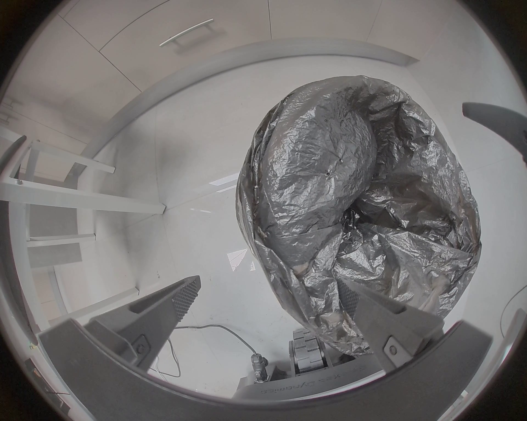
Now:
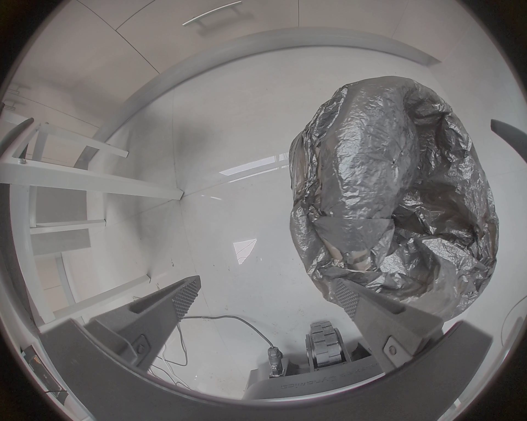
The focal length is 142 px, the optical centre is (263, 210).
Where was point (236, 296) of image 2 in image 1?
[219, 306]
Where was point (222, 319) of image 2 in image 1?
[208, 328]
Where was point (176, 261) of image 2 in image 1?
[161, 272]
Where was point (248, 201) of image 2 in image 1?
[224, 213]
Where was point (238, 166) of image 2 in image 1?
[215, 180]
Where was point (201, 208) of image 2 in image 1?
[182, 221]
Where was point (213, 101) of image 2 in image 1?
[191, 117]
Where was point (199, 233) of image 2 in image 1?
[181, 245]
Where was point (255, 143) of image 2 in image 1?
[230, 157]
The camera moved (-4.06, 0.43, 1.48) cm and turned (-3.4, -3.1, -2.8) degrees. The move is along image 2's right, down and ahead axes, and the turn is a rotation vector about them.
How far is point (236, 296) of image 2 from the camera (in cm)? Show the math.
In image 1: (219, 306)
Lens distortion: too large to triangulate
Depth ≈ 33.7 cm
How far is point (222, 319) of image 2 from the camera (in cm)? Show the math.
In image 1: (208, 328)
Lens distortion: too large to triangulate
Depth ≈ 34.2 cm
